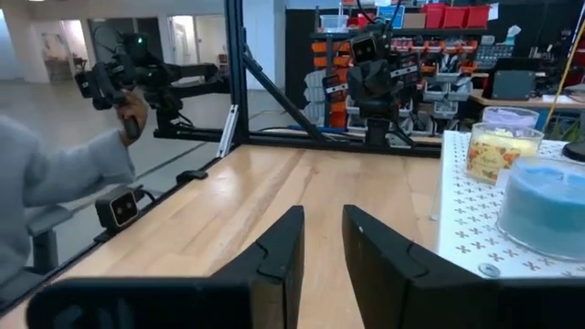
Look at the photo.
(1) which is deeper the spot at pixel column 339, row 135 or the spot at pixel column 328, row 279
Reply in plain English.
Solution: The spot at pixel column 339, row 135 is the farther one.
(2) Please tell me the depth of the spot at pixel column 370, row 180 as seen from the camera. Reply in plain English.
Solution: Approximately 0.572 m.
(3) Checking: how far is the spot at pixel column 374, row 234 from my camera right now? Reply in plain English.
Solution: It's about 0.079 m away.
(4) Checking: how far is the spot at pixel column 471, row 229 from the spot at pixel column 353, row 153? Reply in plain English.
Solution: It comes to 0.542 m.
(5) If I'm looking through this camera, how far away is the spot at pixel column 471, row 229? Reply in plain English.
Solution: 0.184 m.
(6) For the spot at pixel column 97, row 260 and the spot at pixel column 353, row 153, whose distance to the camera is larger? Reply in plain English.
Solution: That's the spot at pixel column 353, row 153.
